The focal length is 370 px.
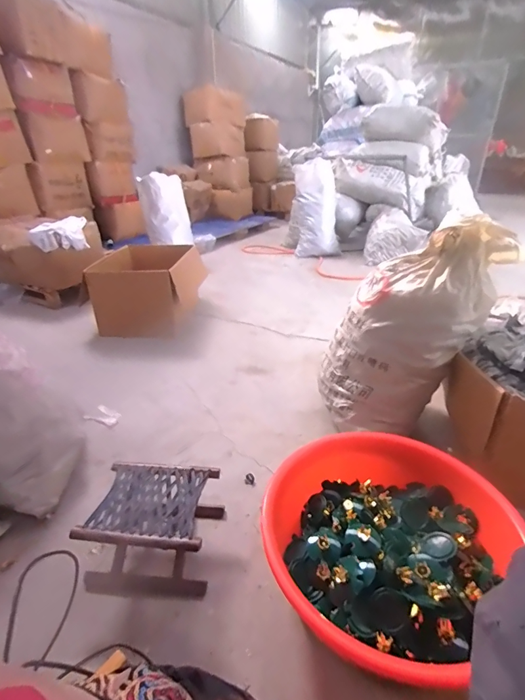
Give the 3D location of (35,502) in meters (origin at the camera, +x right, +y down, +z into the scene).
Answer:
(-0.631, 0.421, 1.031)

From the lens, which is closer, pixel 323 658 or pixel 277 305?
pixel 323 658

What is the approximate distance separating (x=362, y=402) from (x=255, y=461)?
0.403 meters

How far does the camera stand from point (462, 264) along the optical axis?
1.025 m

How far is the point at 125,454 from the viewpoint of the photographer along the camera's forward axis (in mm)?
1301

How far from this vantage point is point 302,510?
3.334ft

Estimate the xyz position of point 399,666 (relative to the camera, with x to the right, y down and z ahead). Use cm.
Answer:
(22.5, 51.9, 60.9)

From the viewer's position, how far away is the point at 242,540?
38.31 inches

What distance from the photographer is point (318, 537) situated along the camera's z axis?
0.893 m

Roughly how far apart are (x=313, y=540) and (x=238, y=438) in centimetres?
48.8

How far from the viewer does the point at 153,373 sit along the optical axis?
1716 millimetres

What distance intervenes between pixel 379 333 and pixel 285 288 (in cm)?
146.6

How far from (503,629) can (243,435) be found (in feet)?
3.198

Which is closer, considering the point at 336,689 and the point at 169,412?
the point at 336,689

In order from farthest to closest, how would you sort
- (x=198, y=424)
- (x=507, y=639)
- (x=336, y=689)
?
(x=198, y=424), (x=336, y=689), (x=507, y=639)

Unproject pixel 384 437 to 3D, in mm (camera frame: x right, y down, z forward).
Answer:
(346, 249, 1055)

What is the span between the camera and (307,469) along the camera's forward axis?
1.012 metres

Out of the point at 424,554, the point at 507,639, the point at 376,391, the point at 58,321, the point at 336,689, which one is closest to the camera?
the point at 507,639

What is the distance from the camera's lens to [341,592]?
761 mm

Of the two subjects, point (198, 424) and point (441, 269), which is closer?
point (441, 269)

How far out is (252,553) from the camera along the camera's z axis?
940mm

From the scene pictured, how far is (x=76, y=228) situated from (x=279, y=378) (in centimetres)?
155.8

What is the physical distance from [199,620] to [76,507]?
1.592ft
